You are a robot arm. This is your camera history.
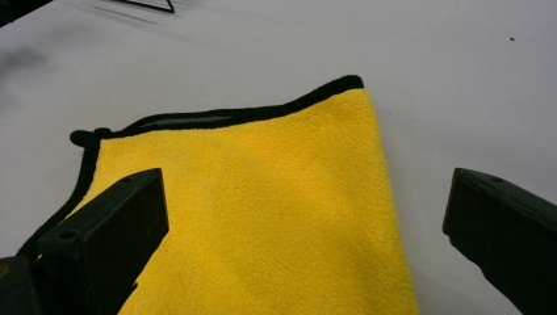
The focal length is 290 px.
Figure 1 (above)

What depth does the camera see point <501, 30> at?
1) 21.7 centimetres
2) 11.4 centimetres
1
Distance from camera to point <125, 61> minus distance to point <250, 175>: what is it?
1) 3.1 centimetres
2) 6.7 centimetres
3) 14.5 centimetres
3
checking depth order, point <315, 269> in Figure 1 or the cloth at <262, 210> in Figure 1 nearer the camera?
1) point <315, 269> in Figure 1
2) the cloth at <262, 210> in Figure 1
1
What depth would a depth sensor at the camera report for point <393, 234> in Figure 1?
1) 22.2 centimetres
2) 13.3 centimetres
2
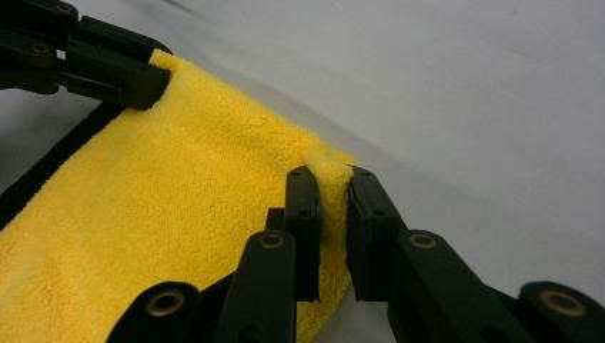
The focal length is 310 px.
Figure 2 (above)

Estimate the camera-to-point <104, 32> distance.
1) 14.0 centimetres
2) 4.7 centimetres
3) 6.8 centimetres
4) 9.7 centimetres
1
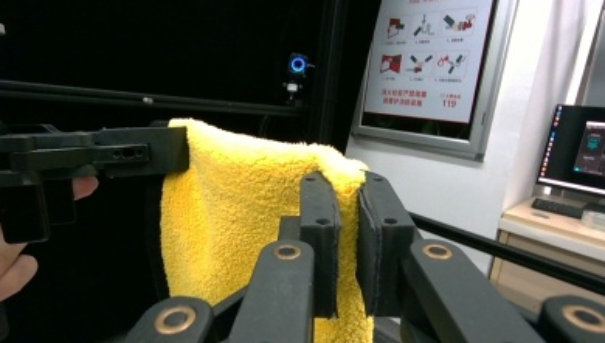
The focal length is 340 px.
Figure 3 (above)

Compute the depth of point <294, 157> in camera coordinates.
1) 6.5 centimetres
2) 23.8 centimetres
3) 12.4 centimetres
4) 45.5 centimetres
3
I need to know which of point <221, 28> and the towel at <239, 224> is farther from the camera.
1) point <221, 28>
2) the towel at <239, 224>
1
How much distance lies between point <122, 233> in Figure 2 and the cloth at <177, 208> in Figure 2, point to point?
2.3 centimetres
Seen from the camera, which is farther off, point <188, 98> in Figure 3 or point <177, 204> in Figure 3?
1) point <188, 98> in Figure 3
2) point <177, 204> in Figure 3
1
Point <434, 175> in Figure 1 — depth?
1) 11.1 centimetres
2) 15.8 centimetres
2
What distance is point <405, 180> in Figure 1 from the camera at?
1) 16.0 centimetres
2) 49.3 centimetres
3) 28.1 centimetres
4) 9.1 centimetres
1
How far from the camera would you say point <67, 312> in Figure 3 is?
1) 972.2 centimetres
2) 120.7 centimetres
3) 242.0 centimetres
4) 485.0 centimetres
2
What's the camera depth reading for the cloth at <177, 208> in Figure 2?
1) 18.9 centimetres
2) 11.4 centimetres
2
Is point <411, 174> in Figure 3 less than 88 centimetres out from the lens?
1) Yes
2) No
2
